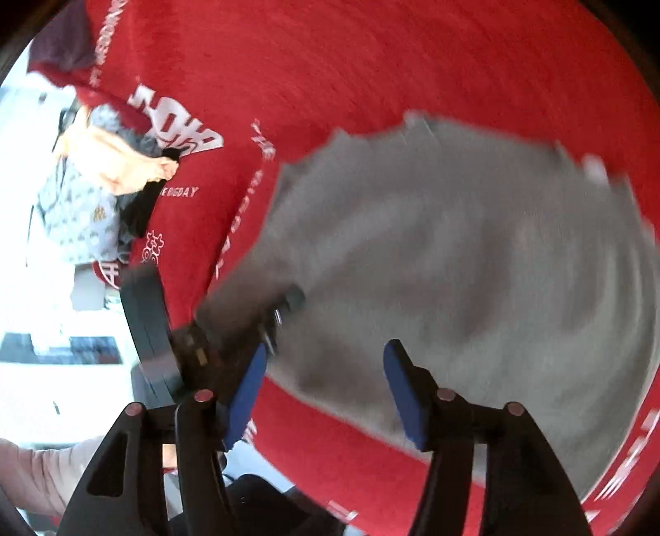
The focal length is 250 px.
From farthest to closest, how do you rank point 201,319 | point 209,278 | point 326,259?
point 209,278, point 326,259, point 201,319

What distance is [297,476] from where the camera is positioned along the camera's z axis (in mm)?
251

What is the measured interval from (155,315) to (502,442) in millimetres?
158

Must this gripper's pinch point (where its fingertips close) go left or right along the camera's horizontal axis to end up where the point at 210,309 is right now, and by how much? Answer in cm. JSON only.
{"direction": "left", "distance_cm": 9.6}

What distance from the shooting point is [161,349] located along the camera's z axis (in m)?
0.11

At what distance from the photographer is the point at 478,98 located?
0.535 feet

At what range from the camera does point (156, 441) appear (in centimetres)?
6.3

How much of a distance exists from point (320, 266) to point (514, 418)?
0.689 feet

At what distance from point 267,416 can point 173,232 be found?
0.43 m

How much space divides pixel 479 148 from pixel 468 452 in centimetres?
24.4

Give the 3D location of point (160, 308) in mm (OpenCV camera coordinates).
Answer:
(-86, 15, 108)

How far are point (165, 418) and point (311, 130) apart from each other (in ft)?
1.17

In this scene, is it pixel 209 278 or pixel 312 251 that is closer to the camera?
pixel 312 251

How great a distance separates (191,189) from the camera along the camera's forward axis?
0.47 meters

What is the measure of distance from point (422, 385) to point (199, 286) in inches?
16.25

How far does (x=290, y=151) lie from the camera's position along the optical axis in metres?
0.33

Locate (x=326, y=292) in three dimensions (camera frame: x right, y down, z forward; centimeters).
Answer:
(-0.3, 1.2, 24.2)

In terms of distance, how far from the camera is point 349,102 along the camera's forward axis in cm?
24.9

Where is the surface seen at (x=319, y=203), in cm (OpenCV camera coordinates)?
(-1.0, -8.0, 25.8)

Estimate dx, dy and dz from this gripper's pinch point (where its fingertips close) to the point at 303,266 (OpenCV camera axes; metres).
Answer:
(-0.027, -0.050, 0.125)

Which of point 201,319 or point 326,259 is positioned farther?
point 326,259

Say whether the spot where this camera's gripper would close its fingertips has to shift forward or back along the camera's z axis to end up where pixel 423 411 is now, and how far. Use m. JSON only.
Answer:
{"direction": "back", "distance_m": 0.057}

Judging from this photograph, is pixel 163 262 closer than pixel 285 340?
No

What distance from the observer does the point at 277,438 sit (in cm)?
25.9

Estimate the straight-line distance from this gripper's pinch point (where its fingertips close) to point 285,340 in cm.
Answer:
13.7

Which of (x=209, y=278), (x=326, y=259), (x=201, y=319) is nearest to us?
(x=201, y=319)

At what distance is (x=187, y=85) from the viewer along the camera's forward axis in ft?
0.95
